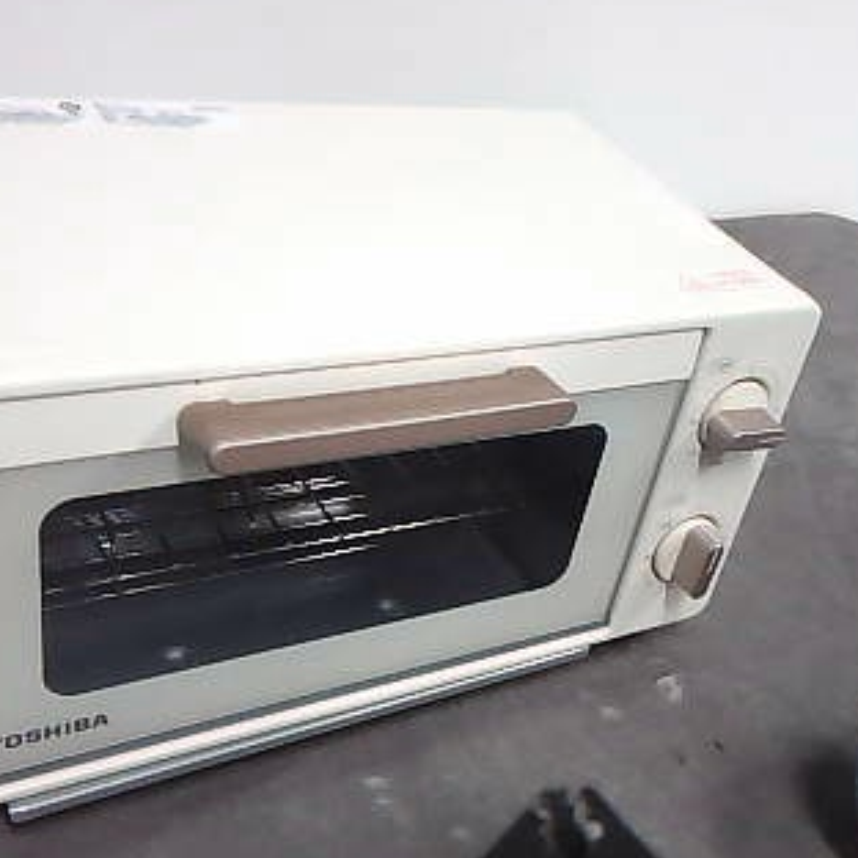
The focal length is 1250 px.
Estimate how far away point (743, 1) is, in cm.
105.2
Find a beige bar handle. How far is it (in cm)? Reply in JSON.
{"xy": [317, 427], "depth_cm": 39.5}
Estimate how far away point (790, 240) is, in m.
1.204
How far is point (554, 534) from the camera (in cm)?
54.3
